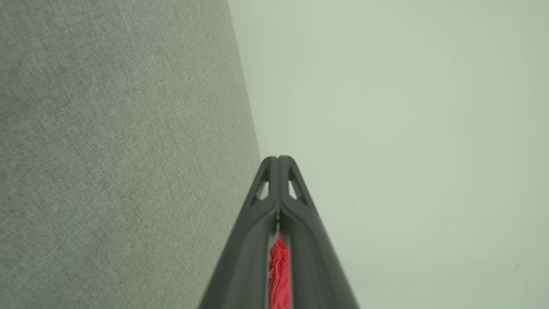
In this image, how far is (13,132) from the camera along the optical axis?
113 mm

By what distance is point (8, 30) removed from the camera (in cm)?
10.8

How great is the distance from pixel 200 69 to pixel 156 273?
0.625ft

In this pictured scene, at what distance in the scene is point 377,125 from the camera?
1.953 feet

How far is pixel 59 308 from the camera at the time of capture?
0.140 meters

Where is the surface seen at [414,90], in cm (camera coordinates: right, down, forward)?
(27.9, -12.8, 54.3)

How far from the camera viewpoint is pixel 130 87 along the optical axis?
17.9 cm

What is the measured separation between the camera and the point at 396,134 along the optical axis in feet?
1.963

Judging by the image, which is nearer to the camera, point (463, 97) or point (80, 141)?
point (80, 141)

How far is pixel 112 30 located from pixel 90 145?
0.237ft

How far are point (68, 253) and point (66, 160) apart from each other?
0.050 m

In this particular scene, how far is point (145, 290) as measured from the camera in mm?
202

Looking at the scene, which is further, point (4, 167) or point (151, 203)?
point (151, 203)

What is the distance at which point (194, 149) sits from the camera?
0.261 m

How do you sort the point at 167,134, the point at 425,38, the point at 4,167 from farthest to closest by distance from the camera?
the point at 425,38 > the point at 167,134 > the point at 4,167

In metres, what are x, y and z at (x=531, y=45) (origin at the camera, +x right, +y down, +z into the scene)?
(0.451, -0.191, 0.465)

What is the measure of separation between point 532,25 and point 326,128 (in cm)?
39.8
